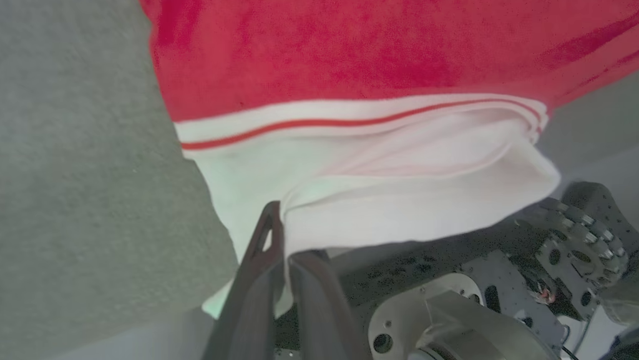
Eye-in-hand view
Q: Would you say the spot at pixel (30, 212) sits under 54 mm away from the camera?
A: no
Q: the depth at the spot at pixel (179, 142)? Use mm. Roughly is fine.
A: 133
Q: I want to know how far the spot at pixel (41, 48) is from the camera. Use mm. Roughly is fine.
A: 108
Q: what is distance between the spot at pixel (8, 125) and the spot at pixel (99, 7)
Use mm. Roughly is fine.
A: 62
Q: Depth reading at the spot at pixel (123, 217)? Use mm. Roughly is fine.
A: 132
